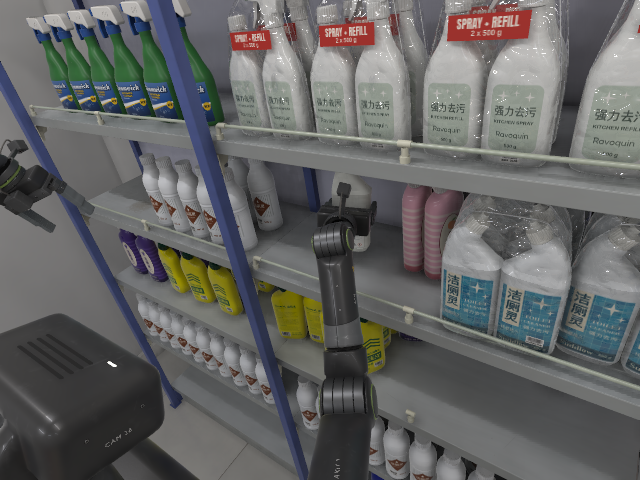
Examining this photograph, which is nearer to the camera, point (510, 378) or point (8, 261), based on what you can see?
point (510, 378)

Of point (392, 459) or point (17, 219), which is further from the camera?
point (17, 219)

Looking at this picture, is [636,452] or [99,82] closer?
[636,452]

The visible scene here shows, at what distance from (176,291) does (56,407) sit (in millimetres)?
1338

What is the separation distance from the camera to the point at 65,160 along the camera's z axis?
6.061ft

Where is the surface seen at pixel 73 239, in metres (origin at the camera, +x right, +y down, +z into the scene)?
(-1.176, -0.002, 1.952)

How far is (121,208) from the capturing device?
58.12 inches

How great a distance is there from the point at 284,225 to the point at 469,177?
710mm

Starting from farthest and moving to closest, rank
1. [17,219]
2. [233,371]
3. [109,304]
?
[109,304] > [17,219] > [233,371]

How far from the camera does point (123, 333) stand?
89.94 inches

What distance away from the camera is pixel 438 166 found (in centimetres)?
61.1

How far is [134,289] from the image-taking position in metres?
1.662

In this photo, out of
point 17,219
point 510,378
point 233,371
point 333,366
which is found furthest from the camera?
point 17,219

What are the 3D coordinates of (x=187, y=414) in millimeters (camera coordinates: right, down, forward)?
(-688, 906, 2123)

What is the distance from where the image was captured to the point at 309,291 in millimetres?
959

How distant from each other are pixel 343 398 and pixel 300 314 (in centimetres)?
56.1

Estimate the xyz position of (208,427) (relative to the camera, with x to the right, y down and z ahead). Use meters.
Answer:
(-0.557, 0.937, 2.043)

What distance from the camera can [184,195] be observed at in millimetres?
1137

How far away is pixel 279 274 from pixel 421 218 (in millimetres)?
373

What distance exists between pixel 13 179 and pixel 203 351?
1.004m

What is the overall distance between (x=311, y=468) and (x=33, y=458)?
1.210ft

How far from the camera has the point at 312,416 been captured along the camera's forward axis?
4.415ft

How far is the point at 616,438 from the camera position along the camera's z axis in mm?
912
